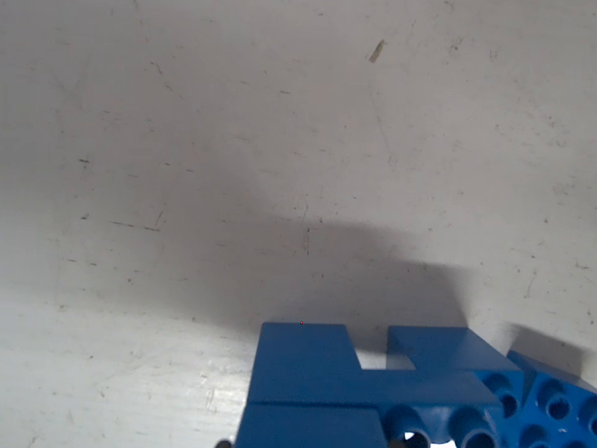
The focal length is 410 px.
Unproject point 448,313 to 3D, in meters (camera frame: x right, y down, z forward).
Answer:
(0.057, 0.032, 0.154)

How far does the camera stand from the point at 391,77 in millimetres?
147

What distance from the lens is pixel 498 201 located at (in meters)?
0.150

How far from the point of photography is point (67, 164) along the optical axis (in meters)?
0.148

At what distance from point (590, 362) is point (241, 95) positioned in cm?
16.3

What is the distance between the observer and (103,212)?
14.9cm

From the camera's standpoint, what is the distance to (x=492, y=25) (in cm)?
14.6

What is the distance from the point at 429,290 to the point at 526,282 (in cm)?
3.7

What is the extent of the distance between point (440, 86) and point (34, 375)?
0.178m

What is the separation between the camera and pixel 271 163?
0.149m

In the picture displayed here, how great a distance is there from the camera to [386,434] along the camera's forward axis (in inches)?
3.84

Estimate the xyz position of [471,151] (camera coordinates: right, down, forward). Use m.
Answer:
(0.064, -0.025, 0.149)

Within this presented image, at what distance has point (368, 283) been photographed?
6.01 inches

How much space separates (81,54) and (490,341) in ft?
0.586

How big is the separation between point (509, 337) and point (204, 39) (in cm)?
15.2

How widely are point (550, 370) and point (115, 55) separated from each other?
0.187 meters

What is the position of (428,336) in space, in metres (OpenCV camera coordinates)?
(0.046, 0.037, 0.143)

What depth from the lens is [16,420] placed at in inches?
6.06
